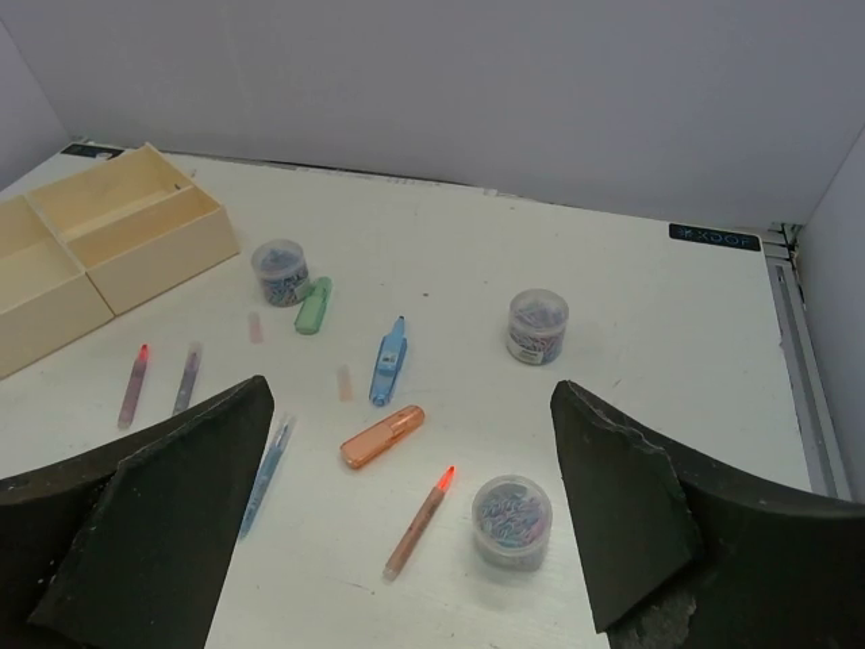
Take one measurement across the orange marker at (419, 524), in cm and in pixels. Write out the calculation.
Actual size ≈ 10.7 cm
Endpoints: (386, 579), (454, 466)
Apparent size = √((454 - 386)² + (579 - 466)²) = 132 px
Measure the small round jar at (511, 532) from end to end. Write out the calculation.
Actual size ≈ 7.1 cm
Endpoints: (511, 475), (511, 568)
Apparent size = 568 - 475 = 93 px
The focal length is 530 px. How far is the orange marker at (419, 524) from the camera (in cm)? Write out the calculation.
Depth = focal length × actual size / apparent size = 530 × 10.7 / 132 = 43.0 cm
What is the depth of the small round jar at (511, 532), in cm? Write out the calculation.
Depth = focal length × actual size / apparent size = 530 × 7.1 / 93 = 40.5 cm
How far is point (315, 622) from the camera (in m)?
0.390
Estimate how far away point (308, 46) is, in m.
0.713
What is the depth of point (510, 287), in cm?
62.5
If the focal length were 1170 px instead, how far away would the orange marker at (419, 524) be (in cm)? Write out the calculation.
Depth = focal length × actual size / apparent size = 1170 × 10.7 / 132 = 94.8 cm
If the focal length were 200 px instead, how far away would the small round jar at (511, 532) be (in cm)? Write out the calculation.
Depth = focal length × actual size / apparent size = 200 × 7.1 / 93 = 15.3 cm
